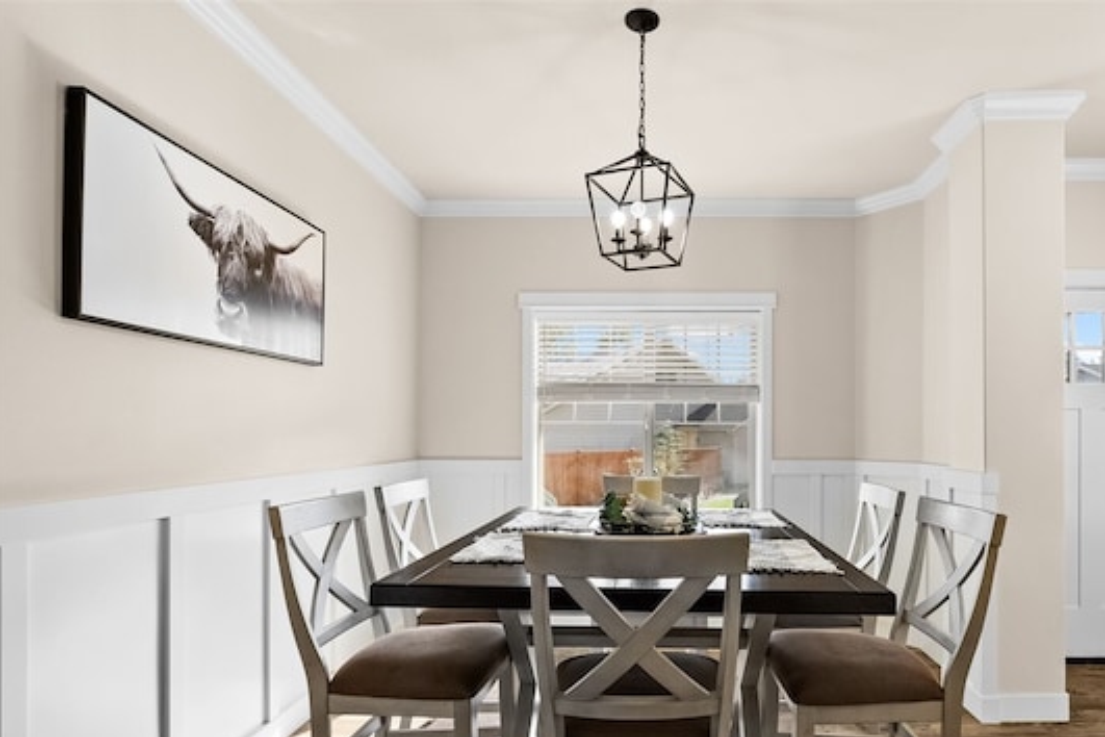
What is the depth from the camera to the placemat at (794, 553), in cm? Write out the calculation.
Opposite edges: (748, 569), (841, 571)
True size parallel to the image plane ≈ 26.1 cm
Size in the image = √((841 − 748)² + (571 − 569)²) = 93 px
Focal length ≈ 780 px
Depth = focal length × true size ÷ size in the image = 780 × 26.1 ÷ 93 = 218.9 cm
